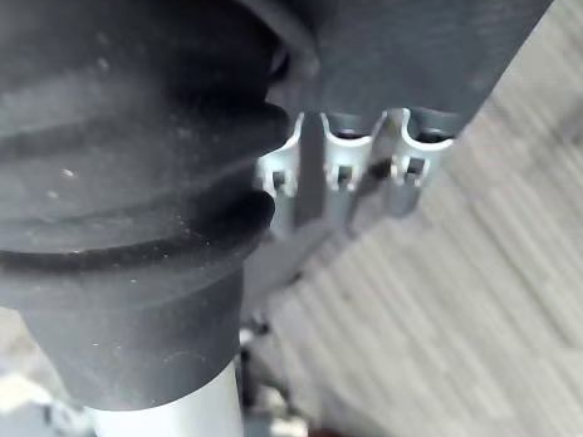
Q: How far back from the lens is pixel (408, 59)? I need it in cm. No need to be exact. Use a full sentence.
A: From the viewpoint of this photo, pixel (408, 59) is 6 cm away.
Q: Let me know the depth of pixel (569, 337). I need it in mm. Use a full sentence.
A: The distance between the lens and pixel (569, 337) is 672 mm.
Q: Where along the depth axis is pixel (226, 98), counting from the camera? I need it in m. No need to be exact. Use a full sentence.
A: The camera is separated from pixel (226, 98) by 0.05 m.
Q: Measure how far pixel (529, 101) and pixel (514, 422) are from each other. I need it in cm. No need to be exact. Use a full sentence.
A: The distance from pixel (529, 101) to pixel (514, 422) is 73 cm.
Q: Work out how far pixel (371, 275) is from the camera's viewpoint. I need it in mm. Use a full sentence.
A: Looking through the camera, pixel (371, 275) is about 1073 mm away.
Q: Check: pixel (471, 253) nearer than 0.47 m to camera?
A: no
